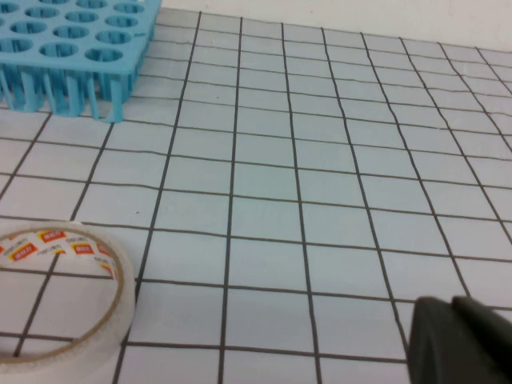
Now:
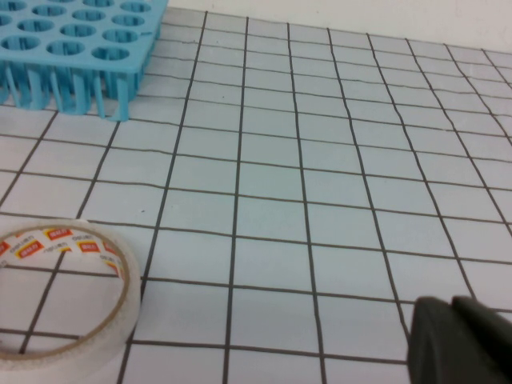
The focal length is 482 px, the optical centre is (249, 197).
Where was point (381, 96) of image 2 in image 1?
[375, 95]
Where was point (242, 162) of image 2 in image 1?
[236, 162]
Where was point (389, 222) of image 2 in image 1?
[383, 221]
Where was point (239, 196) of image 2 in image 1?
[234, 196]
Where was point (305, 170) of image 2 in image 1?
[299, 169]
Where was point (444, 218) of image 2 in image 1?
[438, 217]
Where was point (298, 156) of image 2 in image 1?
[292, 156]
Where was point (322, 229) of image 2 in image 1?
[317, 228]
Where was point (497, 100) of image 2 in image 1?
[491, 98]
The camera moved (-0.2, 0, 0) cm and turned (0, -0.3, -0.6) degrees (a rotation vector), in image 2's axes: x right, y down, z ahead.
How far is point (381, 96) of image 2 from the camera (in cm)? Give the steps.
Match in image 1: (375, 95)
Lens distortion: small
With the camera's turn undone = (375, 95) rotated by (0, 0.3, 0.6) degrees = (379, 96)
Disparity in x = 379 - 381 = -2 px, too small to triangulate
Depth by eye ≈ 47.9 cm
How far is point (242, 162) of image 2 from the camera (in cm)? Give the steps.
Match in image 1: (236, 162)
Lens distortion: small
With the camera's turn undone = (236, 162) rotated by (0, 0.3, 0.6) degrees = (239, 162)
Disparity in x = 239 - 242 = -3 px, too small to triangulate
Depth by eye ≈ 36.7 cm
